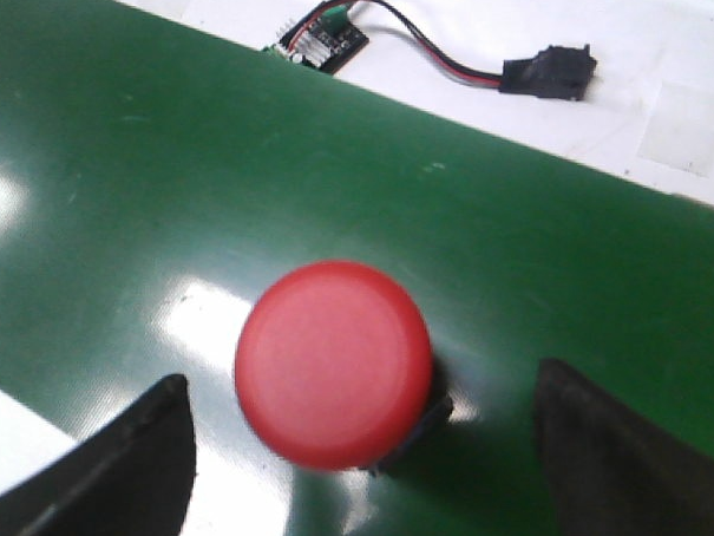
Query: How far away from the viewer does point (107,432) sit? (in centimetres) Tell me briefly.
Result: The camera sees point (107,432) at a depth of 9.1 cm.
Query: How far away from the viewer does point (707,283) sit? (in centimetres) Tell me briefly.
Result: The camera sees point (707,283) at a depth of 17.1 cm.
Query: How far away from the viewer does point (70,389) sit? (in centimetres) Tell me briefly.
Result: The camera sees point (70,389) at a depth of 19.2 cm.
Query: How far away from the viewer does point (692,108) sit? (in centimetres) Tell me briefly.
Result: The camera sees point (692,108) at a depth of 26.3 cm.
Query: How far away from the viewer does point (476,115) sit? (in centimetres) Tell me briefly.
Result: The camera sees point (476,115) at a depth of 27.5 cm.
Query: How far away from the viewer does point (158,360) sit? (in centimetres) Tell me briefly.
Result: The camera sees point (158,360) at a depth of 19.0 cm.
